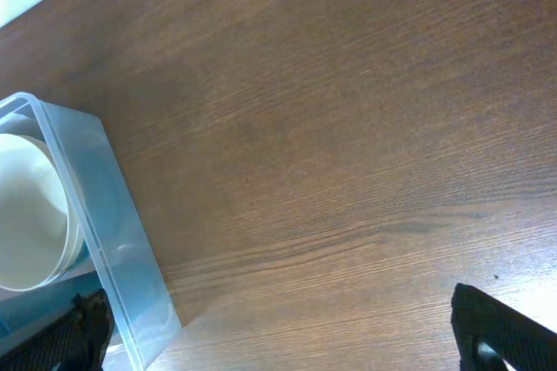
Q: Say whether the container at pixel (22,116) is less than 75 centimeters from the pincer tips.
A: Yes.
